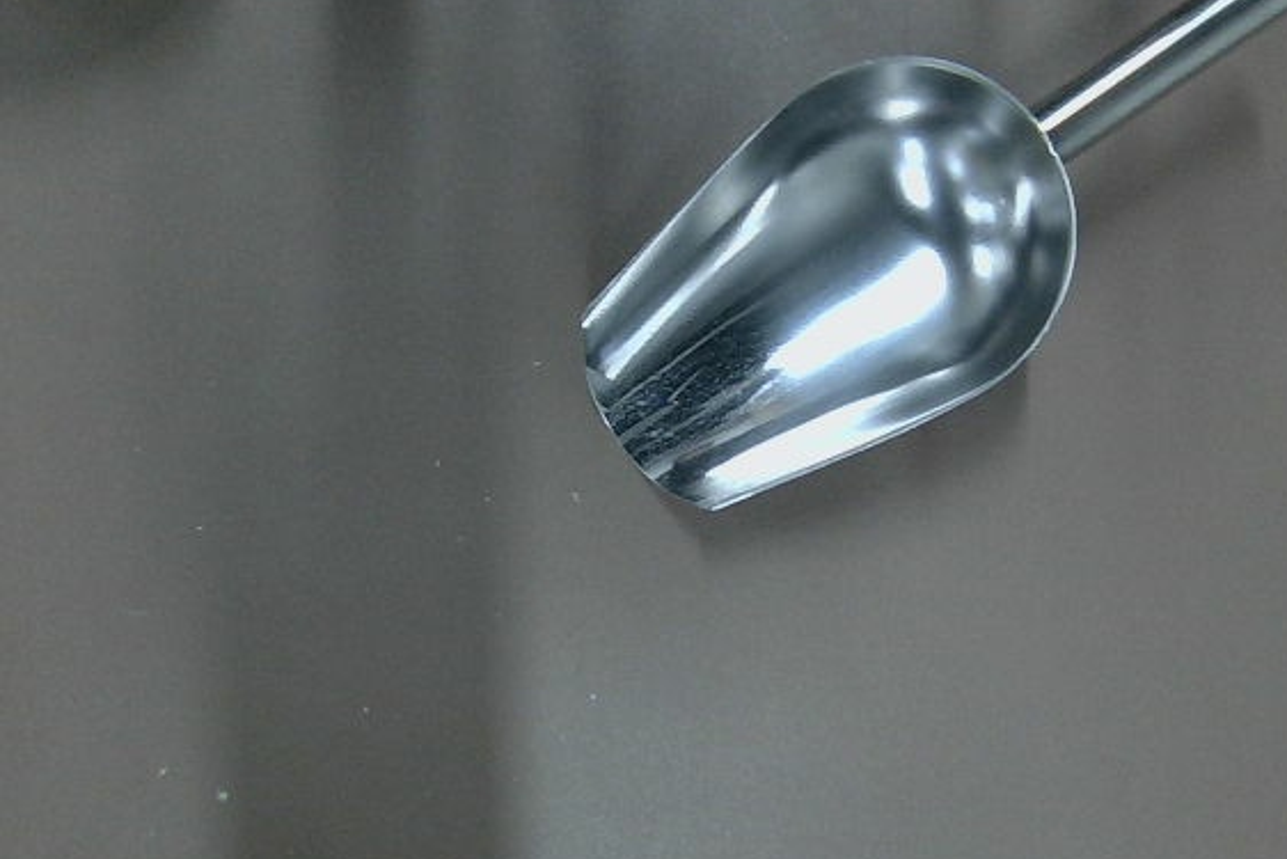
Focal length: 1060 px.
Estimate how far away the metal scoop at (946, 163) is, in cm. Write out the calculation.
True size ≈ 8.3 cm
Edges: (852, 68), (1065, 282)
Size in the image = sqrt((1065 - 852)^2 + (282 - 68)^2) = 302 px
Distance = focal length * true size / size in the image = 1060 * 8.3 / 302 = 29.1 cm
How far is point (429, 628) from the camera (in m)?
0.328
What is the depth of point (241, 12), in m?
0.320
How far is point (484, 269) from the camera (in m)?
0.326
